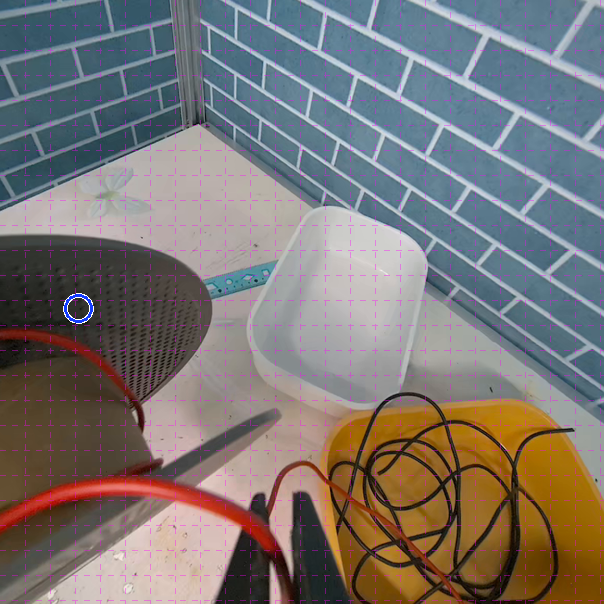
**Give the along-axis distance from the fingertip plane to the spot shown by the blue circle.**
Only counting the approach direction, the spot shown by the blue circle is forward of the fingertip plane by 1.5 inches.

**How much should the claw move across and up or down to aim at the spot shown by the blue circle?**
You point straight at the spot shown by the blue circle after moving 2.5 inches to the left and 1.6 inches up.

